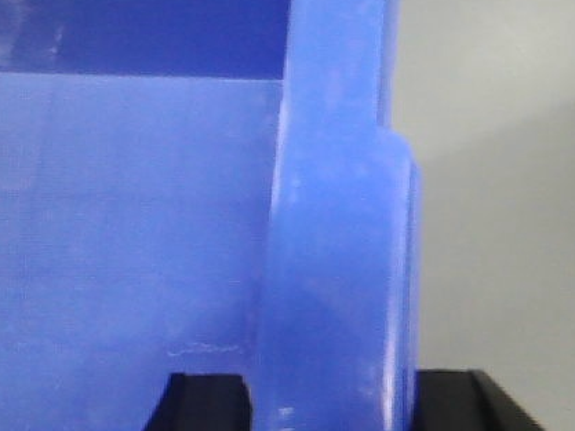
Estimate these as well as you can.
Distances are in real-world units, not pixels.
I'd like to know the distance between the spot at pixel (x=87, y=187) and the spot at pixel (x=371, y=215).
Roughly 7.9 inches in a straight line.
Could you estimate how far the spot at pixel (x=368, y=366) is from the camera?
It's roughly 4.1 inches from the lens.
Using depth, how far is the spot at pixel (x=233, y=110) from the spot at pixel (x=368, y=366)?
Roughly 8.2 inches in a straight line.
